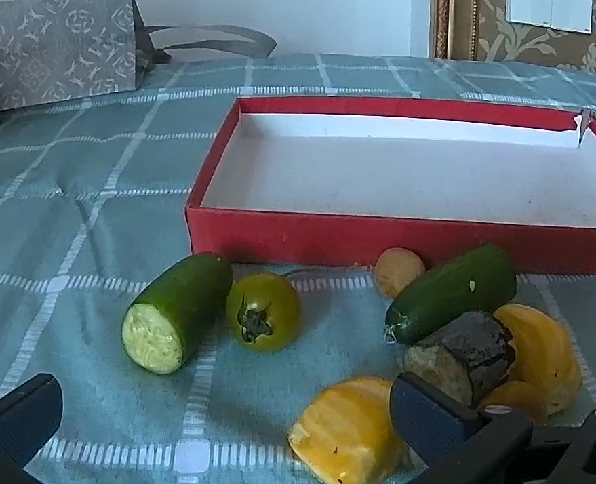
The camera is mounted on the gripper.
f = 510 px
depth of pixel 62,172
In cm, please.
37.9
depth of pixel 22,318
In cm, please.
23.7
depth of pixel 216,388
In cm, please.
20.7
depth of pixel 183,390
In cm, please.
20.4
